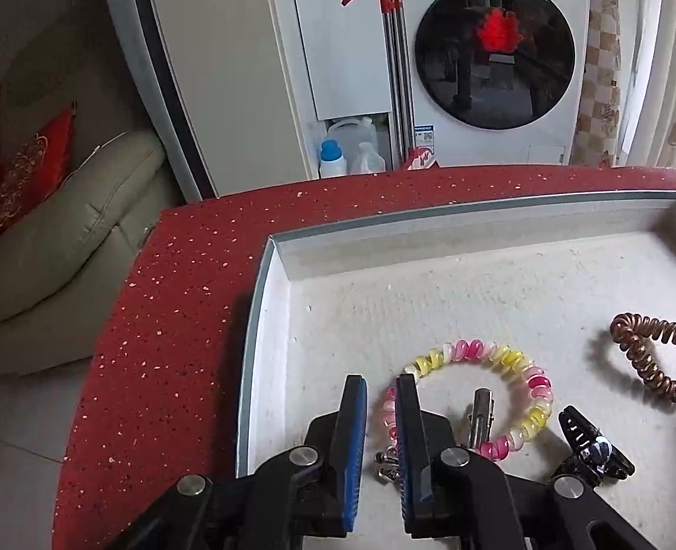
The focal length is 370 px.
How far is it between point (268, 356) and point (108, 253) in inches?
25.58

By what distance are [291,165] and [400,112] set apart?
1.042 feet

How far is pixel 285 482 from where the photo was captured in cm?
7.0

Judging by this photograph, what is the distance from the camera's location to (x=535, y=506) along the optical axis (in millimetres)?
59

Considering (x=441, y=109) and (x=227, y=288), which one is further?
(x=441, y=109)

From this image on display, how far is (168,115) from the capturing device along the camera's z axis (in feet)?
2.50

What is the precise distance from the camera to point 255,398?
0.14 meters

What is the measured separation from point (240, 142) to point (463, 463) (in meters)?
0.87

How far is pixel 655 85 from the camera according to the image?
2.241 ft

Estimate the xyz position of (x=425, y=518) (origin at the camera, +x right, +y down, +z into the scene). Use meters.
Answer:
(0.017, 0.050, 0.062)

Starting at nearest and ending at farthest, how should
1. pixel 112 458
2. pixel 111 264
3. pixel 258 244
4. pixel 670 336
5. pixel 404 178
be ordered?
pixel 670 336
pixel 112 458
pixel 258 244
pixel 404 178
pixel 111 264

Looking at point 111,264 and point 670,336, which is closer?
point 670,336

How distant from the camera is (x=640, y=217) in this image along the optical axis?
0.608ft

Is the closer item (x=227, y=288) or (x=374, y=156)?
(x=227, y=288)

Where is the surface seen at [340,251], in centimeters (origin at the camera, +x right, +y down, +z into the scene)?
(0.2, -1.3, 20.7)

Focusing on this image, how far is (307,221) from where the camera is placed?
272 mm

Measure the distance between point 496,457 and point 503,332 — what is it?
70 millimetres

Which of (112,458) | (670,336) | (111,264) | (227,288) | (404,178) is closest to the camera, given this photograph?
(670,336)

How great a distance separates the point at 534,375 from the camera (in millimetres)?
136

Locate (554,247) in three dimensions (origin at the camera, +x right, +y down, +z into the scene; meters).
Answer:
(0.134, -0.019, 0.199)

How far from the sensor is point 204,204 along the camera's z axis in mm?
314

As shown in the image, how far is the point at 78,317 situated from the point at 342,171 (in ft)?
2.64

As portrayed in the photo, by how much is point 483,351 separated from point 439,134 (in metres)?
1.04
